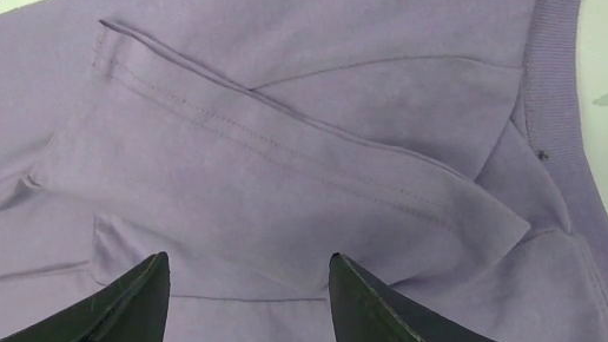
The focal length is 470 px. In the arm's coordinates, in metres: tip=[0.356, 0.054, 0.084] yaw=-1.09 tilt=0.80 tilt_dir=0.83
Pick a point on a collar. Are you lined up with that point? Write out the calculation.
Collar: pixel (553, 76)
Spot straight below the gripper: (298, 230)
Offset right in the image ~ 0.097 m
Offset up in the image ~ 0.065 m
Image right, in the arm's axes = (cos(yaw), sin(yaw)) = (cos(-1.09), sin(-1.09)) = (0.462, -0.887)
Image up, in the arm's axes = (-sin(yaw), cos(yaw)) = (0.887, 0.462)
Move = offset right * image right + offset up * image up = 0.097 * (0.462, -0.887) + 0.065 * (0.887, 0.462) = (0.102, -0.056) m
Goal = tip + move = (0.356, 0.054) + (0.102, -0.056) = (0.458, -0.002) m
Length of the move = sqrt(0.102**2 + (-0.056)**2) = 0.116 m
Lined up (within 0.02 m)? 0.116 >= 0.02, so no
